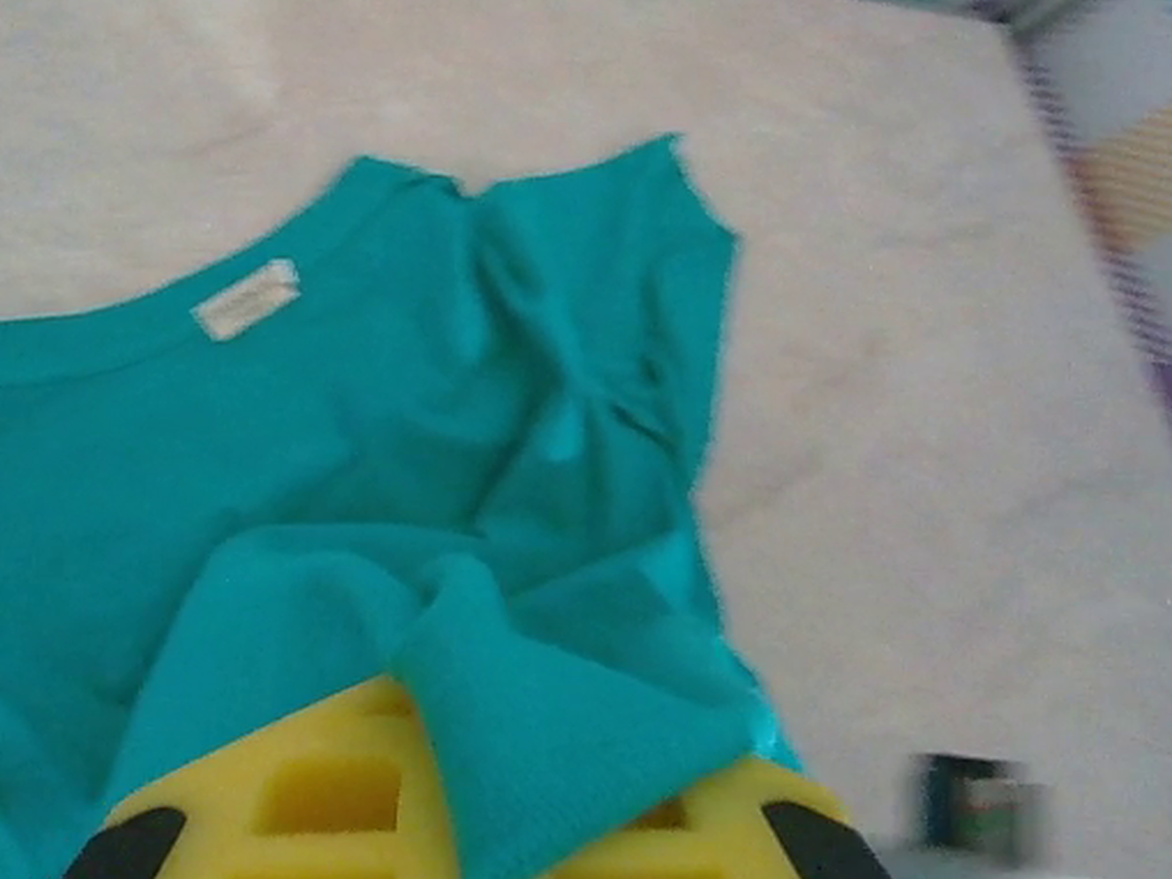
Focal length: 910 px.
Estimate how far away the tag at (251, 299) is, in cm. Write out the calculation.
Real size ≈ 4.6 cm
Edge pixels: (203, 328), (296, 273)
Apparent size = √((296 − 203)² + (328 − 273)²) = 108 px
Depth = focal length × real size ÷ apparent size = 910 × 4.6 ÷ 108 = 38.8 cm
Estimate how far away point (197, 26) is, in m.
0.404
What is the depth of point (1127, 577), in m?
0.524
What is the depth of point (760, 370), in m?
0.466
